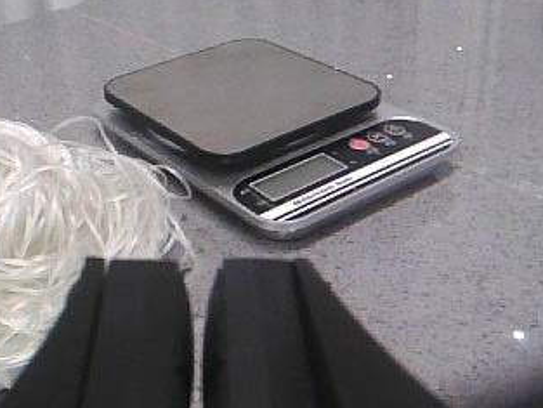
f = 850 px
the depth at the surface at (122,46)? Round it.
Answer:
Around 72 cm.
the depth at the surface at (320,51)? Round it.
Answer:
Around 68 cm.
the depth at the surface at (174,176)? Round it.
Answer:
Around 51 cm.
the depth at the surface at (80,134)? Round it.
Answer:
Around 57 cm.
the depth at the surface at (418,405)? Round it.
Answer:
Around 8 cm.
